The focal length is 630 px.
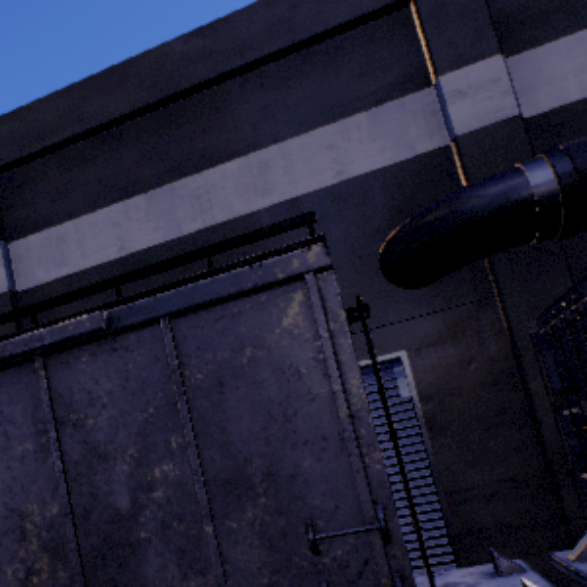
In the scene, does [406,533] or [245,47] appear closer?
[406,533]

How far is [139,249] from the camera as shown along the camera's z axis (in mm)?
11468

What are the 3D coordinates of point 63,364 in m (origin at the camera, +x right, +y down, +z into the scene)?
(-2.22, 0.67, 5.73)

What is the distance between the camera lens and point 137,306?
5694 mm

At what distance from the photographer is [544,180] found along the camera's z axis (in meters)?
9.24

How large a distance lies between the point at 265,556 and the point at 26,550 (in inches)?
91.7

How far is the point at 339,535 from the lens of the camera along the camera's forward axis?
4956 millimetres

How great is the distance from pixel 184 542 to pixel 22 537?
1659 mm

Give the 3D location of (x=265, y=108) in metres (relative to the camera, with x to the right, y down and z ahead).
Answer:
(-0.62, -3.11, 11.75)

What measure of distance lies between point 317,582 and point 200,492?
1229mm

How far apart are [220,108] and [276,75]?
3.58ft

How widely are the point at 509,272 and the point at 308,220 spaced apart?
5199 millimetres

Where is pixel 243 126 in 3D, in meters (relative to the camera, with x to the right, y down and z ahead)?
(-0.99, -2.85, 11.73)

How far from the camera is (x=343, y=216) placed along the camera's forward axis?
11108 mm

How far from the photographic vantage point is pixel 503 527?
966 cm

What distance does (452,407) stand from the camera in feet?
33.4

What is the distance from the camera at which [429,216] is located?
9.86 m

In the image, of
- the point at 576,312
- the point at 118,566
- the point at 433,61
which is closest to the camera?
the point at 118,566

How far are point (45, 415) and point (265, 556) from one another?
244 cm

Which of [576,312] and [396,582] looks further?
[576,312]

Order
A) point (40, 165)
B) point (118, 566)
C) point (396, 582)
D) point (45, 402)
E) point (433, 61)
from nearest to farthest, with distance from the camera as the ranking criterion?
point (396, 582), point (118, 566), point (45, 402), point (433, 61), point (40, 165)

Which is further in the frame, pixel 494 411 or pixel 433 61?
pixel 433 61

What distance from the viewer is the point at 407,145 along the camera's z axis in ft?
36.9
